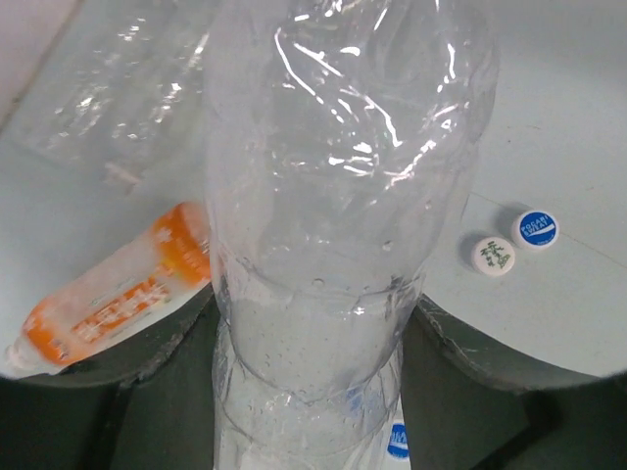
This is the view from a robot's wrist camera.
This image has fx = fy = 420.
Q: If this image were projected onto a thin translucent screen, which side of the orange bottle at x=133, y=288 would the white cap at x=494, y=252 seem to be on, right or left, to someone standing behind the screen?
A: left
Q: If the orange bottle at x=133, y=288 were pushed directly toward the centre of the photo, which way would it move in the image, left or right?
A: right
